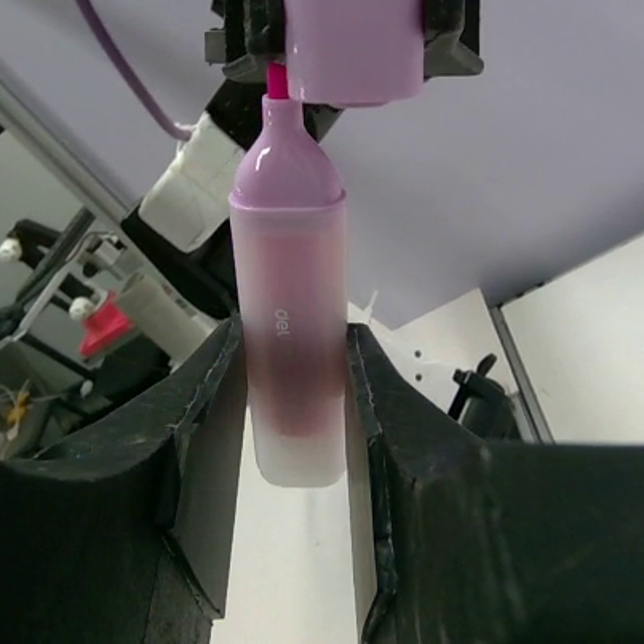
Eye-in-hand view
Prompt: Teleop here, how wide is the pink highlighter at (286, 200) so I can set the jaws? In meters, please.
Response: Probably around 0.023 m.

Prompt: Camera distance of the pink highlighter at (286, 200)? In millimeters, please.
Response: Its depth is about 124 mm.

